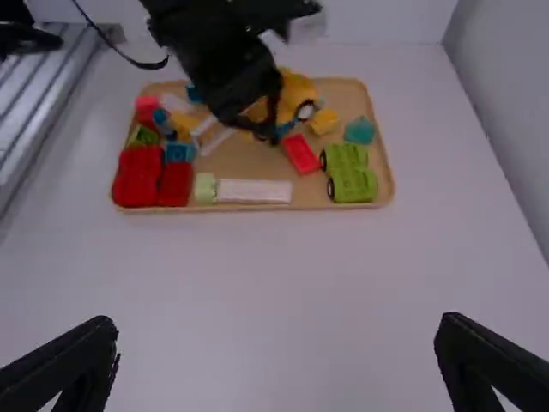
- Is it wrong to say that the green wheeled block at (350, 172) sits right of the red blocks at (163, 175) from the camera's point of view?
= no
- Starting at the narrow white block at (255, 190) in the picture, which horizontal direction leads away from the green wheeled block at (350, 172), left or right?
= left
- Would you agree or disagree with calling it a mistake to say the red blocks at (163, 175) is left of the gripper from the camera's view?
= disagree
